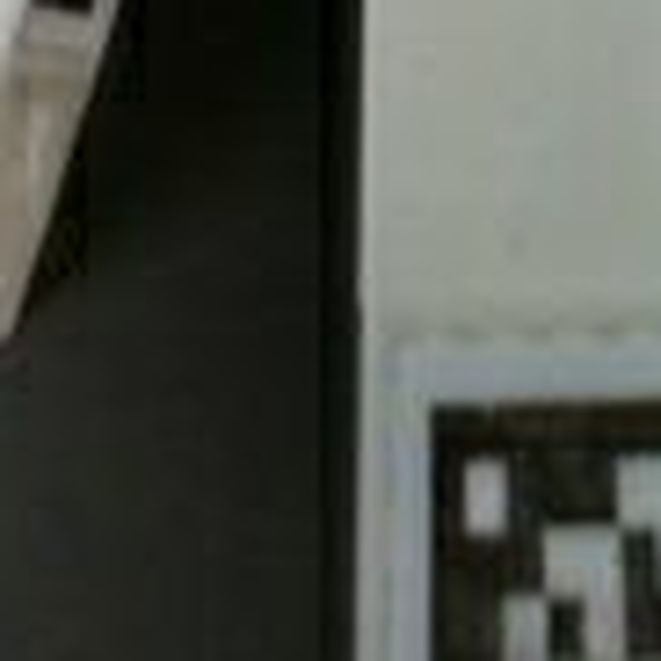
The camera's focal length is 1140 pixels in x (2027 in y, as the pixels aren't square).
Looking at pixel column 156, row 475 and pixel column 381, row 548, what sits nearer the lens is pixel column 381, row 548.
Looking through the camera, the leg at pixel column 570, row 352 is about 2.8 in away.
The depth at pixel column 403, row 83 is 3.0 in.
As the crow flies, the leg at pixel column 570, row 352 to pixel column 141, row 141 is 2.6 in.
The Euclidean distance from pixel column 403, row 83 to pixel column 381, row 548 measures 0.7 in.
